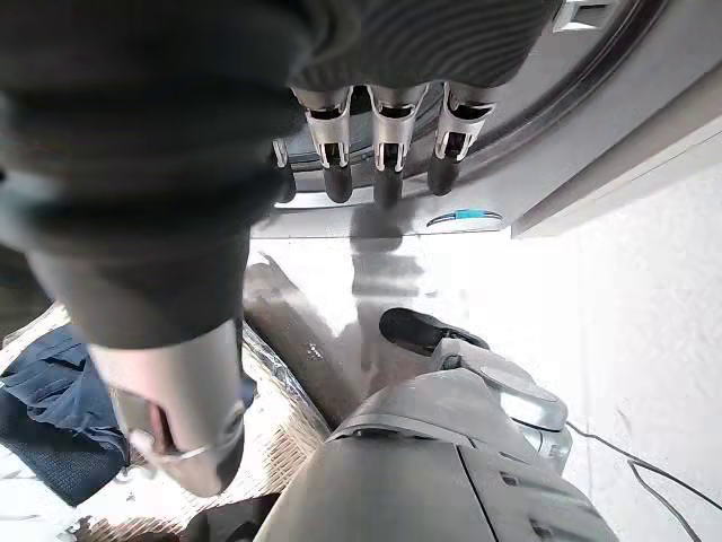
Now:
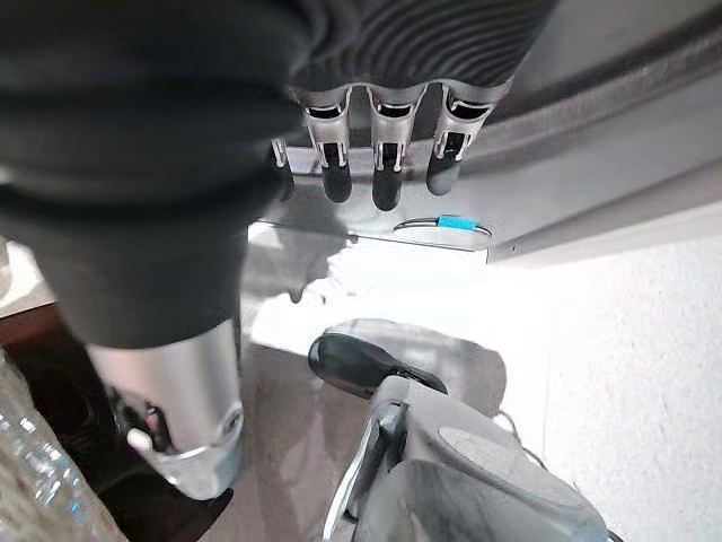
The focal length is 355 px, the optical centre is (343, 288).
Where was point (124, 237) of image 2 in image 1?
on the gripper
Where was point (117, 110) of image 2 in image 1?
on the gripper
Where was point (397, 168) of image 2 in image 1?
on the gripper
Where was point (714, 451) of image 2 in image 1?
out of view
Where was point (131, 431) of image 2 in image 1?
on the gripper
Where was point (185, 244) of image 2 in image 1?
on the gripper
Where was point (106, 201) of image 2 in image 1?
on the gripper
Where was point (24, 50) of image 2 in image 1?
on the gripper
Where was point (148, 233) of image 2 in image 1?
on the gripper
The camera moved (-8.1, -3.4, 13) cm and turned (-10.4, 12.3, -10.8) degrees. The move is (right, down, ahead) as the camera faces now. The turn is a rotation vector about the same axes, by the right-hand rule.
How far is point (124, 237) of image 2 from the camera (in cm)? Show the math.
Same point in image 1: it moves with the camera, so can't triangulate
Depth by eye ≈ 5.6 cm
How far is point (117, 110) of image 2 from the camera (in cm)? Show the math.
Same point in image 1: it moves with the camera, so can't triangulate
Depth by eye ≈ 4.5 cm
